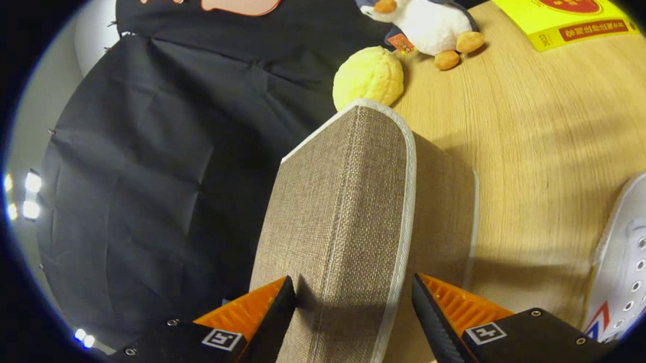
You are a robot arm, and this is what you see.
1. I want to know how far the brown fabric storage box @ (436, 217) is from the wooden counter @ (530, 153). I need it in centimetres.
14.1 cm
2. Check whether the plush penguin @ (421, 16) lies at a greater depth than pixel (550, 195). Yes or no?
yes
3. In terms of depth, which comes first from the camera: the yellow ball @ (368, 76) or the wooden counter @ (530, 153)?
the wooden counter
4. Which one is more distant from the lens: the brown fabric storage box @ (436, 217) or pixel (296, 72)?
pixel (296, 72)
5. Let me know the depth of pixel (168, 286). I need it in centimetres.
72.7 cm
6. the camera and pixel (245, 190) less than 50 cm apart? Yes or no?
no
